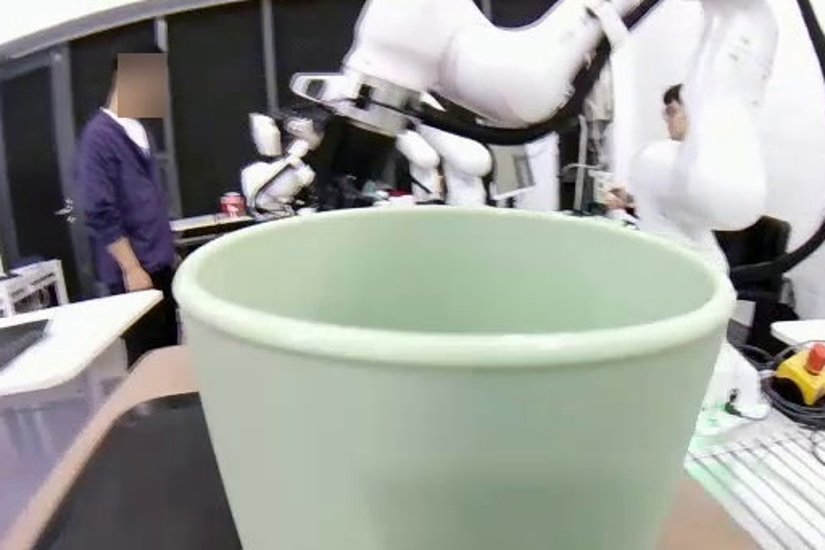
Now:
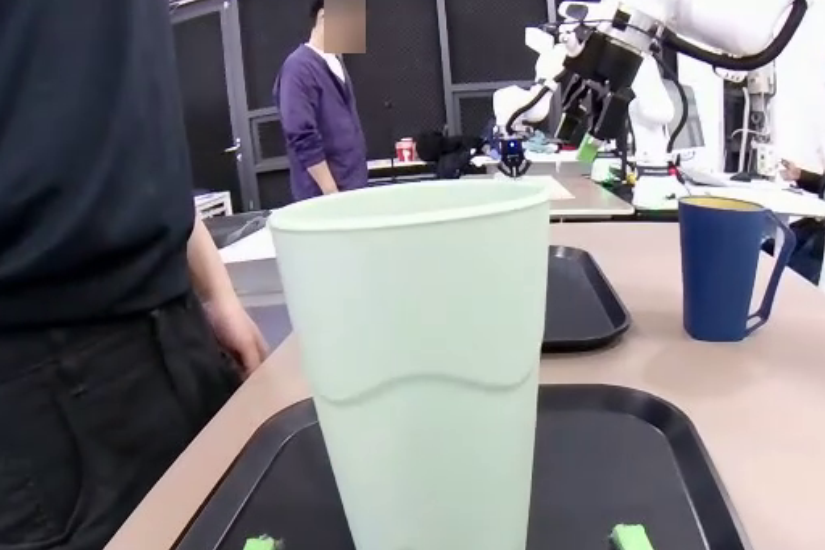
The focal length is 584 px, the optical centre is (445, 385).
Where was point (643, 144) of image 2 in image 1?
[458, 197]
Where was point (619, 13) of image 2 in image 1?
[364, 88]
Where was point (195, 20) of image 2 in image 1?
[25, 75]
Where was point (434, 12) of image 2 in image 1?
[261, 57]
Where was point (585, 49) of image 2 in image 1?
[326, 135]
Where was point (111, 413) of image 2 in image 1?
out of view
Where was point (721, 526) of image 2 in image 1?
out of view
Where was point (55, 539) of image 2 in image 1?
out of view
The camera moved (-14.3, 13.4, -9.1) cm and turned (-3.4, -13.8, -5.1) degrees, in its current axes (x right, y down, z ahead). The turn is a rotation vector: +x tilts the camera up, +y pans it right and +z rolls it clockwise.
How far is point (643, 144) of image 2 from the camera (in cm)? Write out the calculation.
Match in image 1: (458, 197)
Lens distortion: too large to triangulate
Depth ≈ 176.7 cm
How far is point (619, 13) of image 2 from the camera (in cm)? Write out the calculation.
Match in image 1: (364, 88)
Lens distortion: too large to triangulate
Depth ≈ 59.3 cm
